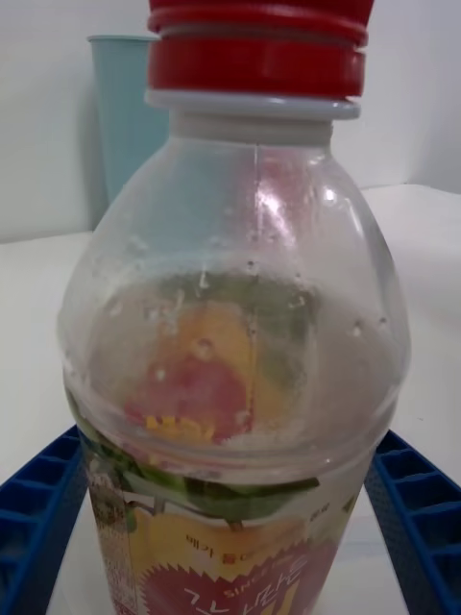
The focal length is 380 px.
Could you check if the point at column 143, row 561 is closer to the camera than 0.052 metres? no
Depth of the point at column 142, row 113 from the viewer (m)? Looks like 0.370 metres.
